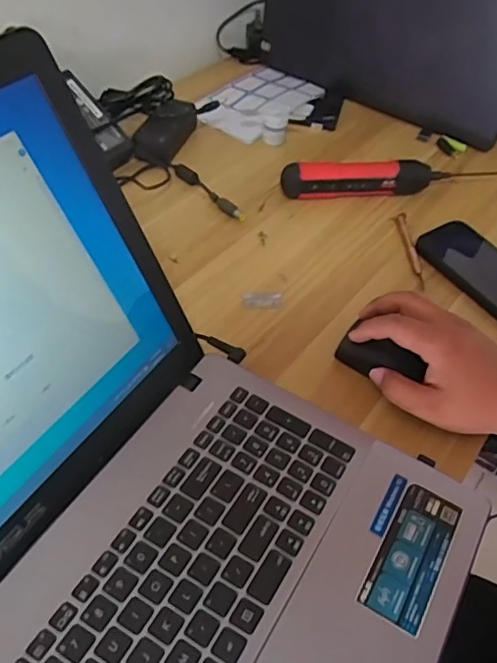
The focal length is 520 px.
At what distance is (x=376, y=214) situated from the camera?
1.970 ft

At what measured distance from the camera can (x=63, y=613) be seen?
0.300 m

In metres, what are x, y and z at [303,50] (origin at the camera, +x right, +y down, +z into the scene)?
(0.092, -0.441, 0.866)

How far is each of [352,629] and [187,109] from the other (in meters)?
0.607

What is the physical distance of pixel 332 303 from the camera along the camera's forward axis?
1.668 ft

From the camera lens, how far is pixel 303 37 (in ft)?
2.762

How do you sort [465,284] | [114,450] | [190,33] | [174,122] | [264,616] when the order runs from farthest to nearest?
[190,33] > [174,122] > [465,284] > [114,450] > [264,616]

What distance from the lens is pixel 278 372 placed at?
446mm

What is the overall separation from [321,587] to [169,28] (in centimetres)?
76.4

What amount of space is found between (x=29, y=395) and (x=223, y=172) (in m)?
0.397

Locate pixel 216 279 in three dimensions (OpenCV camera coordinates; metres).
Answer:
(-0.029, -0.049, 0.518)

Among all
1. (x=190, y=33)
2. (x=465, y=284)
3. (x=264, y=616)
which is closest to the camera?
(x=264, y=616)

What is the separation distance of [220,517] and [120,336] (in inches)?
5.71

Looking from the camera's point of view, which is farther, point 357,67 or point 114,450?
point 357,67

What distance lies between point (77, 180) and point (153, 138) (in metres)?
0.323

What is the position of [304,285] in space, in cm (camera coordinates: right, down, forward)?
(5.8, -4.5, 52.5)

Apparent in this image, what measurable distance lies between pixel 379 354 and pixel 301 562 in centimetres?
18.6

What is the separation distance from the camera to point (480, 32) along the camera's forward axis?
72.1cm

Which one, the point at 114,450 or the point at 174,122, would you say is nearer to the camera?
the point at 114,450

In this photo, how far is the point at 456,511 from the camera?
0.347 meters

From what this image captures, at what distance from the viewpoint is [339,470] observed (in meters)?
0.367

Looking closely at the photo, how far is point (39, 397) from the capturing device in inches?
13.21

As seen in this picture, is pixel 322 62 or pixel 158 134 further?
pixel 322 62
